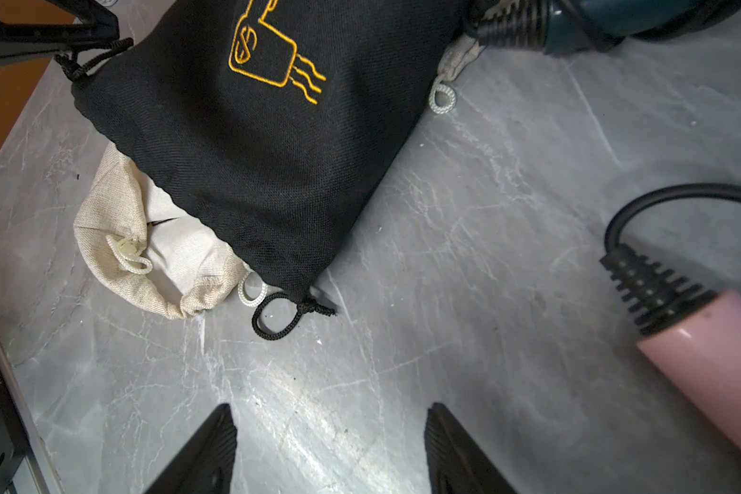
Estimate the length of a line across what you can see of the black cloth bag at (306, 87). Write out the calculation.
Physical span ≈ 15.8 cm
Opposite edges: (166, 12), (404, 140)
Apparent span = √((404 - 166)² + (140 - 12)²) = 270 px
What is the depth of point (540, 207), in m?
0.154
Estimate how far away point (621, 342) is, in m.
0.131
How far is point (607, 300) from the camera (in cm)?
13.6
